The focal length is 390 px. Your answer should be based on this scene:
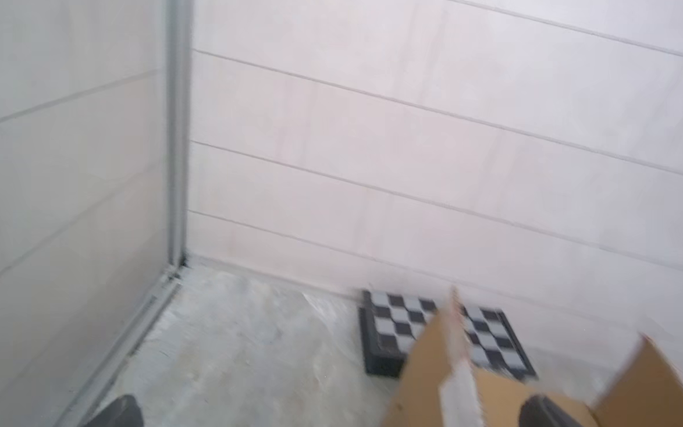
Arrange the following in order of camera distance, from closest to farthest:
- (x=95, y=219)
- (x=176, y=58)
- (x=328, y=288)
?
(x=95, y=219) < (x=176, y=58) < (x=328, y=288)

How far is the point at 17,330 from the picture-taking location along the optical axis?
0.396 metres

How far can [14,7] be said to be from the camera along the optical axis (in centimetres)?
31.3

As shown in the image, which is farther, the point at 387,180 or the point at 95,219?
the point at 387,180

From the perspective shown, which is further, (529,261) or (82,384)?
(529,261)

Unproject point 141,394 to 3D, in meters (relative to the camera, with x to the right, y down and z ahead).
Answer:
(-0.238, 0.199, 0.466)

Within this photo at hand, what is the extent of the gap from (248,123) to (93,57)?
0.730ft

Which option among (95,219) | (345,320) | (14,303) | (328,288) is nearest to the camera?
(14,303)

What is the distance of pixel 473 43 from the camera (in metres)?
0.502

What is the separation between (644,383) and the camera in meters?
0.387

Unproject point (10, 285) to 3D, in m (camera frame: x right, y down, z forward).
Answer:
(-0.326, 0.065, 0.375)

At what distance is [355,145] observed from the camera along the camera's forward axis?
0.589 meters

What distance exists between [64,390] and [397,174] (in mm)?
514

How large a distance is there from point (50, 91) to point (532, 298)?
2.370 feet

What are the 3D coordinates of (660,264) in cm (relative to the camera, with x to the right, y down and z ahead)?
(48.8, 7.1, 61.7)

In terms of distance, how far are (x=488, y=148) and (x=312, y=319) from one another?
357 millimetres

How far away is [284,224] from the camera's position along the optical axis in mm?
662

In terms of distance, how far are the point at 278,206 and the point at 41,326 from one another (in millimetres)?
341

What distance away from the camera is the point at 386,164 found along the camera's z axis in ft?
1.958

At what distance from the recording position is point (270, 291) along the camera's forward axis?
2.126 feet

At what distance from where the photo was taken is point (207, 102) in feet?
1.915

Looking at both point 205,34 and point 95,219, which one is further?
point 205,34

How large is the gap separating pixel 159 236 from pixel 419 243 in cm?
42.7
